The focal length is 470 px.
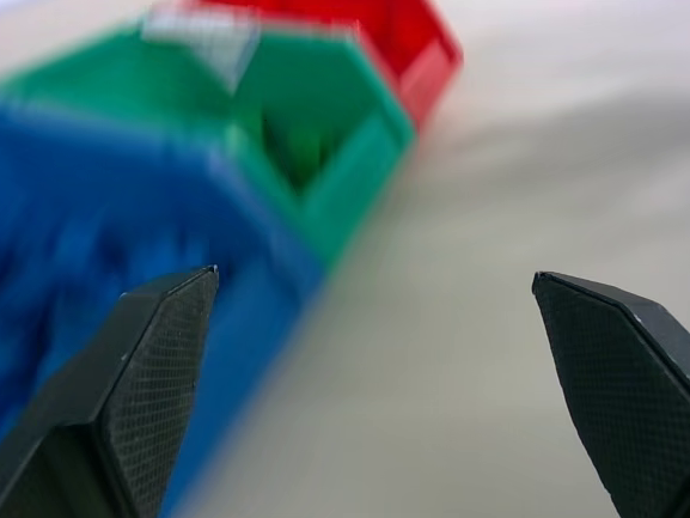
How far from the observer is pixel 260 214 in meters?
0.164

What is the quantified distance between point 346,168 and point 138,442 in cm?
16.5

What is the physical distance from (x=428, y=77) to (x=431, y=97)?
0.017m

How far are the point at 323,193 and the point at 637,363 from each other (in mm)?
144

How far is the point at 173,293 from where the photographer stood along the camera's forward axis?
77 mm

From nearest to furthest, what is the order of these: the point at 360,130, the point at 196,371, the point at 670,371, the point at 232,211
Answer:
1. the point at 670,371
2. the point at 196,371
3. the point at 232,211
4. the point at 360,130

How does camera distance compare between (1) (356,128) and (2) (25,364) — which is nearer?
(2) (25,364)

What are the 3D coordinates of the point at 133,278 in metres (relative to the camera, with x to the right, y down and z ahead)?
(-0.087, 0.008, 0.194)

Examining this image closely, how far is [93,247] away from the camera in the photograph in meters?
0.207

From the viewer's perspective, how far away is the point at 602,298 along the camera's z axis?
79 mm

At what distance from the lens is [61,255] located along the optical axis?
8.20 inches

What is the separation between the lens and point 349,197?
8.23 inches

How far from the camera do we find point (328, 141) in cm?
26.7

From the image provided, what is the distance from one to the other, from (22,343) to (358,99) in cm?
19.1

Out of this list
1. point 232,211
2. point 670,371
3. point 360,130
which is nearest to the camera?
point 670,371

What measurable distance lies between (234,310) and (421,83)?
0.647ft

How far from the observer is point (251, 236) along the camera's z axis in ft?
0.548

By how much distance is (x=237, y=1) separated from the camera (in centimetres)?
33.5

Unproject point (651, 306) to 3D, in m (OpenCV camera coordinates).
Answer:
(0.048, 0.008, 0.073)

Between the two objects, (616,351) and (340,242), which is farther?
(340,242)

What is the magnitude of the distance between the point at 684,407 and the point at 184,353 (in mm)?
73

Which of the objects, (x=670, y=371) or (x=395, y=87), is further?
(x=395, y=87)

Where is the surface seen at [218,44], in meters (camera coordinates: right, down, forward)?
(-0.074, -0.125, 0.273)
